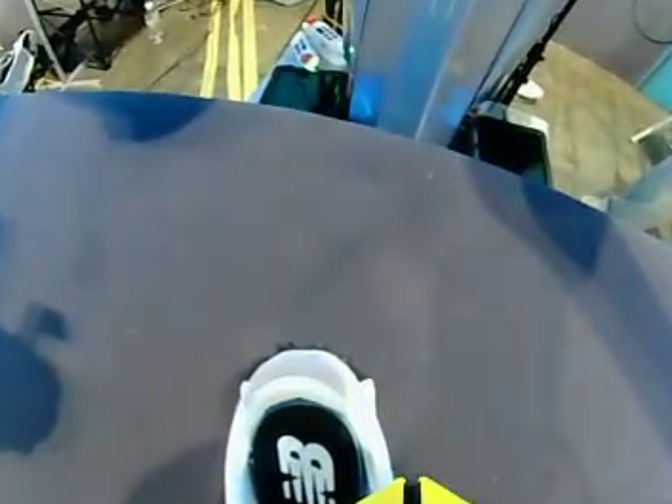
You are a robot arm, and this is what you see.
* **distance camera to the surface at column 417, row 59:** 24 inches
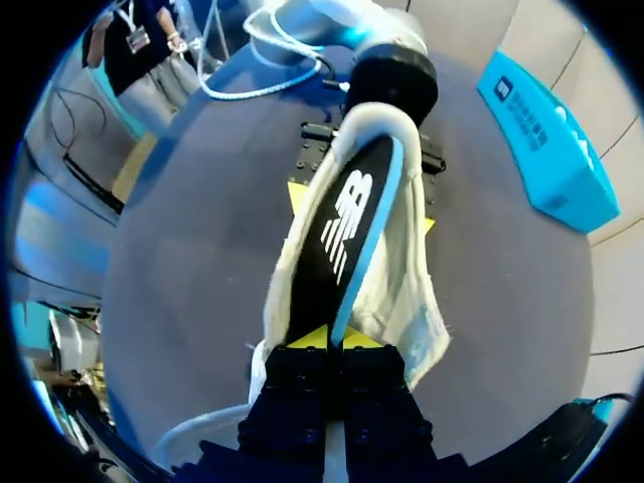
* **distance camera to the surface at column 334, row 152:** 4 inches
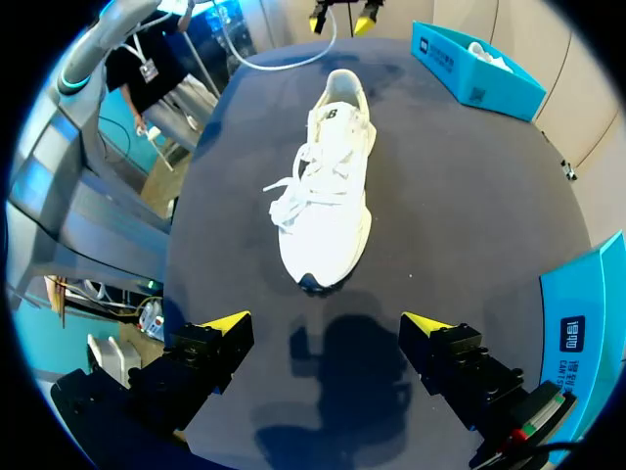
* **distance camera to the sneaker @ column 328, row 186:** 8 inches
